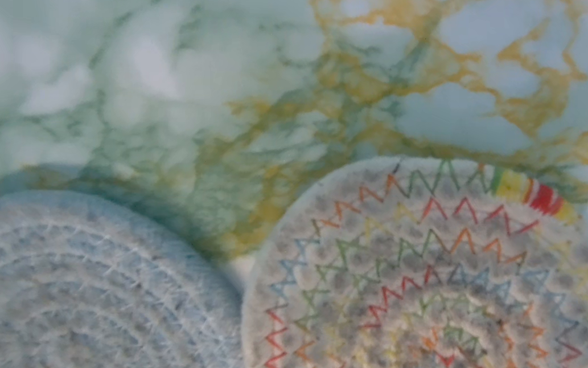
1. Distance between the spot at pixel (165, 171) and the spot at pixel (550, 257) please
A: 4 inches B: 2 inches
A
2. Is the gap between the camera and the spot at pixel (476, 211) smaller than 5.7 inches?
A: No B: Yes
B
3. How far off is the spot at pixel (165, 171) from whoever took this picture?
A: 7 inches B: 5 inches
B
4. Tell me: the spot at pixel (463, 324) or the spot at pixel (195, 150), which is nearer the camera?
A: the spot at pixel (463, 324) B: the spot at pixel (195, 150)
A
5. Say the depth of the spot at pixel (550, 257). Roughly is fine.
3 inches.
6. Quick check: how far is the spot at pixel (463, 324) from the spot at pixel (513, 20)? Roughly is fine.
3 inches.
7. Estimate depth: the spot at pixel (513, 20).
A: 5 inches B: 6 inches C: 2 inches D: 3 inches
D
